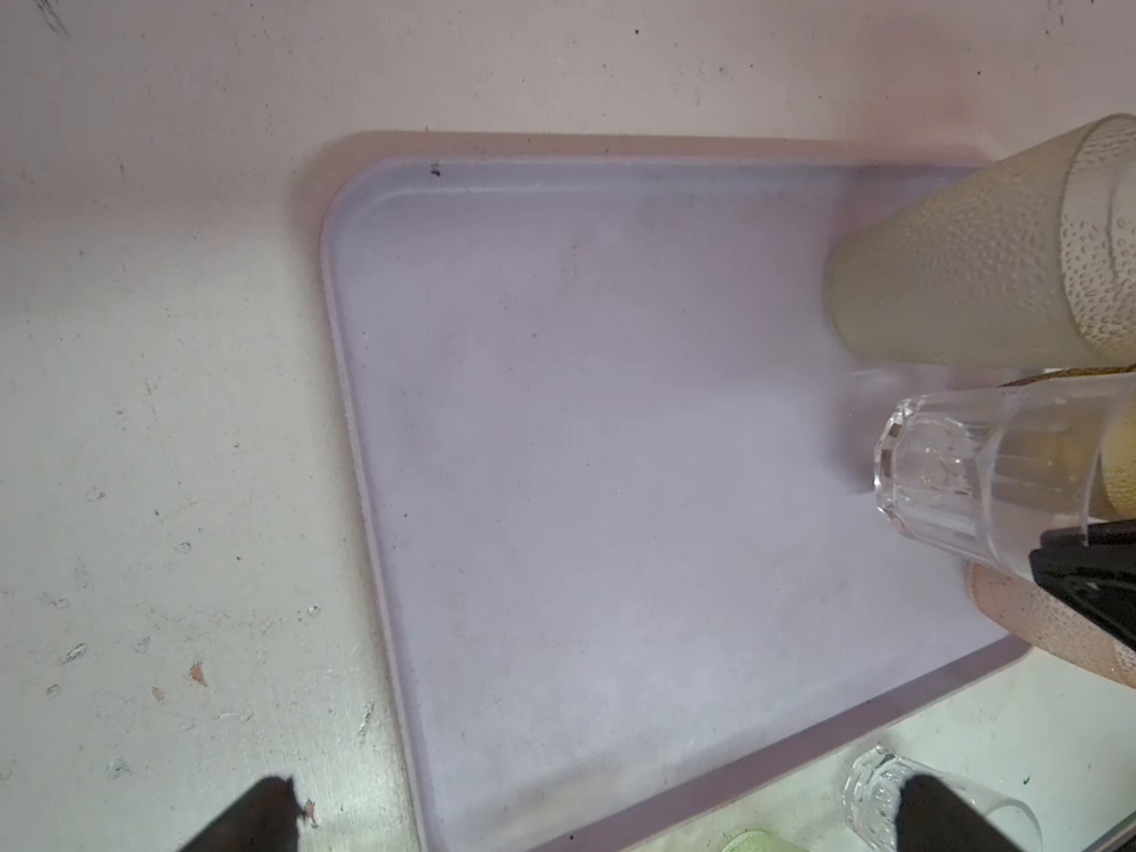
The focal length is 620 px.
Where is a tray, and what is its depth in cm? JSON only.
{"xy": [661, 610], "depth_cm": 28.0}
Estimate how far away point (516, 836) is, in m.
0.259
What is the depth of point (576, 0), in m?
0.245
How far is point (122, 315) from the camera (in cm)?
19.3
